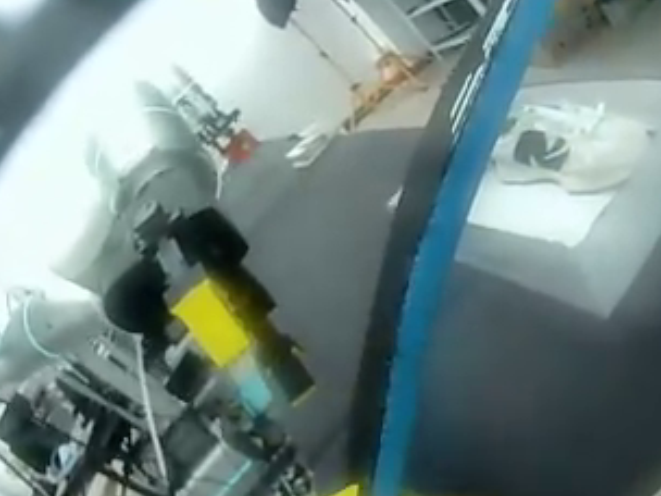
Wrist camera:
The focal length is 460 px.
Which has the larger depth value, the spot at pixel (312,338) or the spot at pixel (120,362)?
Farther: the spot at pixel (120,362)
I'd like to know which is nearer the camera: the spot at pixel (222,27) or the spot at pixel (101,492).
It looks like the spot at pixel (101,492) is nearer.
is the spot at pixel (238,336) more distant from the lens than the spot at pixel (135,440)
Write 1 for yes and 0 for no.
0
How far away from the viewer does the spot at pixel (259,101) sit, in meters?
That's 4.41 m.
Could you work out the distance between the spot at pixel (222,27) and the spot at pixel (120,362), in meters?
Looks like 3.48 m.
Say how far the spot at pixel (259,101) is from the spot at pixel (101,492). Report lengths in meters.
Best guess: 3.67 m.
